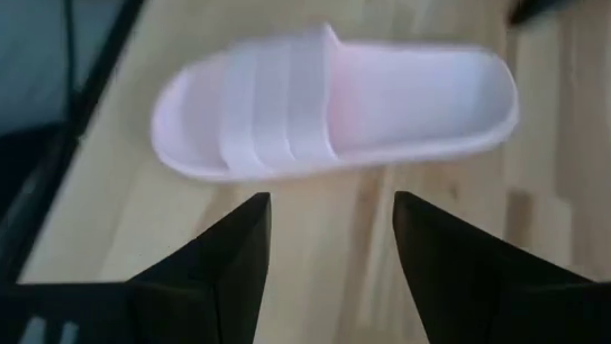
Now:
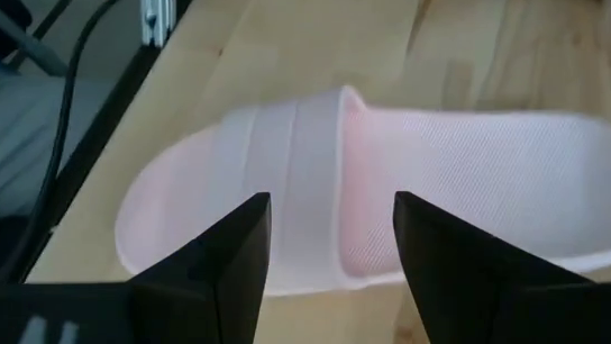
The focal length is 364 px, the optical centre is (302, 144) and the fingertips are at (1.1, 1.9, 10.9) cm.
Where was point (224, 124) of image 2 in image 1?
[231, 56]
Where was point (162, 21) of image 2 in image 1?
out of view
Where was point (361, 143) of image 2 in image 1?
[338, 70]
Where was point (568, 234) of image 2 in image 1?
[464, 122]
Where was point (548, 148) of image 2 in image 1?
[459, 72]
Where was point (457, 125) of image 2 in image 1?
[402, 57]
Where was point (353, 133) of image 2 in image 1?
[333, 63]
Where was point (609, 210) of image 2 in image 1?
[489, 109]
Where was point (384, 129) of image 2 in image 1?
[354, 58]
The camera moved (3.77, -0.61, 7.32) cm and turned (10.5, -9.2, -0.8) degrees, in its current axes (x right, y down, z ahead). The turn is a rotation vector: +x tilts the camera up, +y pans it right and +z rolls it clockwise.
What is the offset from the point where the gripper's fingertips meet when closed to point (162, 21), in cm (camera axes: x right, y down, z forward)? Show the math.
Same point in image 1: out of view, so can't triangulate
Depth by eye ~ 29.4 cm
Right of the camera = (x - centre x) * depth / focal length = (162 - 302) * 29.4 / 364 = -11.3 cm
Down from the camera = (y - centre y) * depth / focal length = (21 - 144) * 29.4 / 364 = -9.9 cm
From the fingertips = (right, down, depth) - fingertips = (-11.3, -9.9, 29.4) - (1.1, 1.9, 10.9) = (-12.4, -11.8, 18.5) cm
If I closed now, would that point be between the fingertips? no
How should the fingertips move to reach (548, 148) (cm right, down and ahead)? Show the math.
Same point in image 1: (459, 72)
Lens distortion: small, but the parallax is too slight for a reliable depth
Depth by eye ~ 17.7 cm
Right of the camera = (x - centre x) * depth / focal length = (548 - 302) * 17.7 / 364 = 12.0 cm
Down from the camera = (y - centre y) * depth / focal length = (148 - 144) * 17.7 / 364 = 0.2 cm
From the fingertips = (right, down, depth) - fingertips = (12.0, 0.2, 17.7) - (1.1, 1.9, 10.9) = (10.9, -1.7, 6.8) cm
If I closed now, would that point be between the fingertips? no
